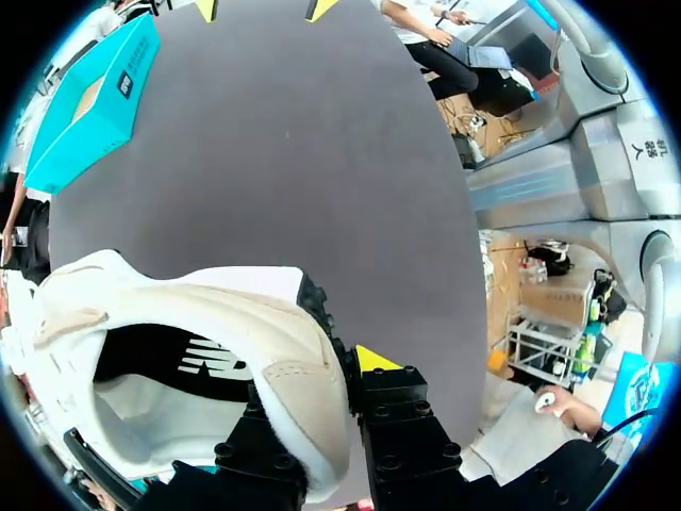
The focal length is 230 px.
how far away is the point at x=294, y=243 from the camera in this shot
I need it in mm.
319 mm
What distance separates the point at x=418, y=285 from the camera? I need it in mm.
371 mm
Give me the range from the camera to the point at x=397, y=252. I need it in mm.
360 mm
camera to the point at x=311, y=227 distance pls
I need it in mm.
324 mm
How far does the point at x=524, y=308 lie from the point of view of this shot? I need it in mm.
1485 mm
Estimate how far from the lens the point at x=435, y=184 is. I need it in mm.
380 mm
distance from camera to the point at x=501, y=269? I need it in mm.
1432 mm
